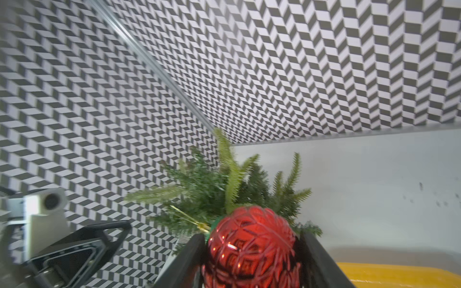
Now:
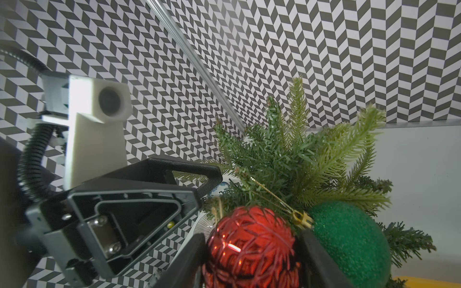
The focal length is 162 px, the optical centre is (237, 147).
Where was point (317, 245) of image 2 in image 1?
on the gripper
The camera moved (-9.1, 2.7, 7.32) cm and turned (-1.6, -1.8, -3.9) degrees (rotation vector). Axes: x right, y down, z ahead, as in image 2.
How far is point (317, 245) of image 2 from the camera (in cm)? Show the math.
Same point in image 1: it moves with the camera, so can't triangulate
Depth ≈ 7.5 cm
